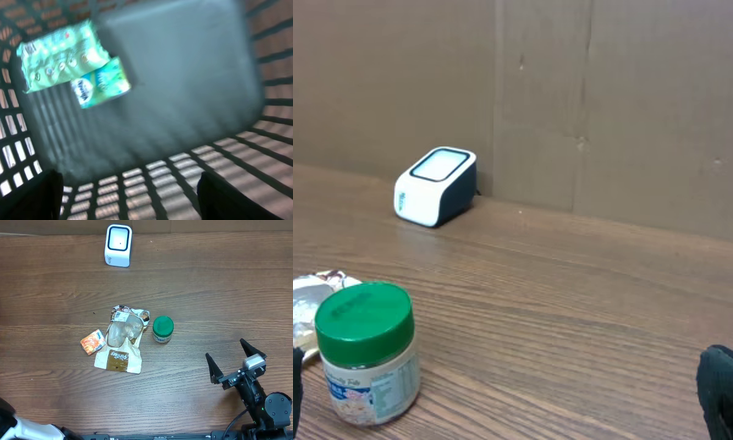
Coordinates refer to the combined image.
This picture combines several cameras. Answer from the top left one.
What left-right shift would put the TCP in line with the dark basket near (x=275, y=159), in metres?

Should be 0.161 metres right.

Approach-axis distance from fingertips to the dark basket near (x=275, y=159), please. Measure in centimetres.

Close to 10.0 centimetres.

